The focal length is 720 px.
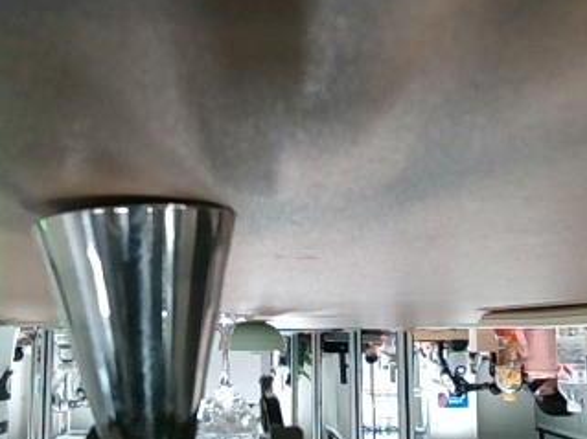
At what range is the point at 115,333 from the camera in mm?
123

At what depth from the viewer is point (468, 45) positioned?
6.3 cm

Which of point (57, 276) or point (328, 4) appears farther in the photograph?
point (57, 276)

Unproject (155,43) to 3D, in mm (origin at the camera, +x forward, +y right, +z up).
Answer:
(61, -12, 15)

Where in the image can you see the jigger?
(137, 309)

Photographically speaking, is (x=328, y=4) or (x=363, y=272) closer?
(x=328, y=4)

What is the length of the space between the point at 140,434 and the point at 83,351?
0.71 inches

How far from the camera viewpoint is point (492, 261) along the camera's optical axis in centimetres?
23.7

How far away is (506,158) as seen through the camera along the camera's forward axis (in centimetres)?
10.3

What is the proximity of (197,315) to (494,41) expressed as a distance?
82 millimetres

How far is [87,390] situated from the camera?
0.129m

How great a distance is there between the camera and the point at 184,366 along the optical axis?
128 millimetres

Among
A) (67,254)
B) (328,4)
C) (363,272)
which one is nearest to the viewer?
(328,4)

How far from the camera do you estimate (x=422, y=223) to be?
15.7cm

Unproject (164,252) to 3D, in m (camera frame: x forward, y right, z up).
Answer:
(0.124, -0.023, -0.006)

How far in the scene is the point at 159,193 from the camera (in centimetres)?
12.0
